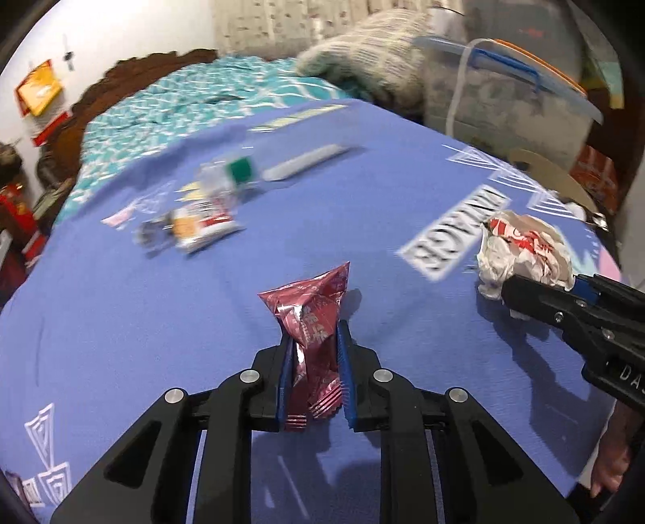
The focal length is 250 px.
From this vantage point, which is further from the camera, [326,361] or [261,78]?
[261,78]

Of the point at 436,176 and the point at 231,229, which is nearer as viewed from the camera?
the point at 231,229

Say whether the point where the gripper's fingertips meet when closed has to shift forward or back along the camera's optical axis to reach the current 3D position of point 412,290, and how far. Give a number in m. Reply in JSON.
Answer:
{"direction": "forward", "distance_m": 0.022}

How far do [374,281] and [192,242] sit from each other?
0.150 meters

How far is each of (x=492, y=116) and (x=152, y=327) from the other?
26.02 inches

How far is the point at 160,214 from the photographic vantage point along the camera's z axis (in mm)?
261

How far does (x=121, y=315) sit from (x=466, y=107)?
68.5 cm

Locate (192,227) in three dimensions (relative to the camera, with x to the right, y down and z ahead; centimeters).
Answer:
(-11.1, -3.9, 19.9)

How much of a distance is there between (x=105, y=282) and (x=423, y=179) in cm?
35.9

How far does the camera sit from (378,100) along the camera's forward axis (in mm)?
565

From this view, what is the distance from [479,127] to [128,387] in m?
0.703

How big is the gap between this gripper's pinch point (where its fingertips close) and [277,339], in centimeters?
2.6

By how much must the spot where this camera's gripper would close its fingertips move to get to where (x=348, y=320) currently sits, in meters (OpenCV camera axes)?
(0.020, -0.005, 0.014)

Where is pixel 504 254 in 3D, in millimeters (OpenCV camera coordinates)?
(106, -9, 109)

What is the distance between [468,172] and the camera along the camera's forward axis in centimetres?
24.2

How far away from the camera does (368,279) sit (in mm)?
162

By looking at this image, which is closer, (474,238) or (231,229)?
(474,238)

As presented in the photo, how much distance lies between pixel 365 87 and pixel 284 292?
0.691 meters

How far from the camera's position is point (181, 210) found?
213mm

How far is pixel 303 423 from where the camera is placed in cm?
9.9

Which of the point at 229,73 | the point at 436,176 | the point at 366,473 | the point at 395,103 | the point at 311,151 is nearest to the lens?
the point at 366,473

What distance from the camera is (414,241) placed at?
0.587ft

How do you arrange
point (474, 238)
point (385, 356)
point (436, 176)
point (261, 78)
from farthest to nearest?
point (261, 78)
point (436, 176)
point (474, 238)
point (385, 356)

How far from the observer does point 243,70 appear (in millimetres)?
1208

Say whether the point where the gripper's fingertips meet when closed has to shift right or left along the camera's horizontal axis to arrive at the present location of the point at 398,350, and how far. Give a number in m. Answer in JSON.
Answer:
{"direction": "right", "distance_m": 0.046}

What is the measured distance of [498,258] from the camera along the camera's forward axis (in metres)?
0.112

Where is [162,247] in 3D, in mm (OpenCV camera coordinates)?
(-154, -23, 213)
